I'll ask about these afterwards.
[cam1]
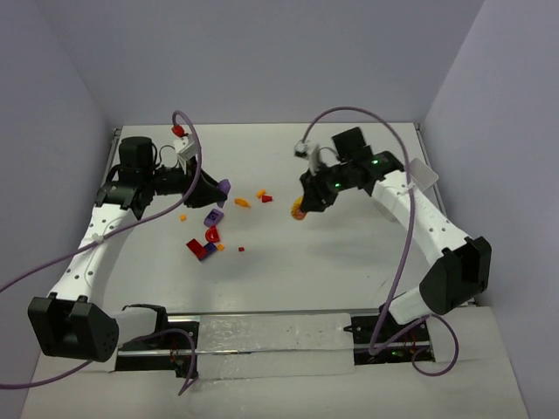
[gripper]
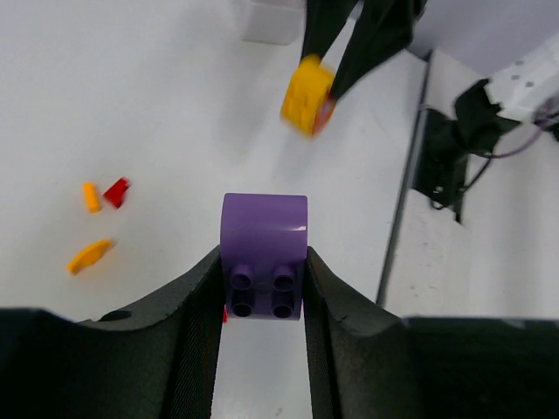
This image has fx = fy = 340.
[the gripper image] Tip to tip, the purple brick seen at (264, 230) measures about 50 mm.
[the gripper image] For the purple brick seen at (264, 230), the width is 31 mm.
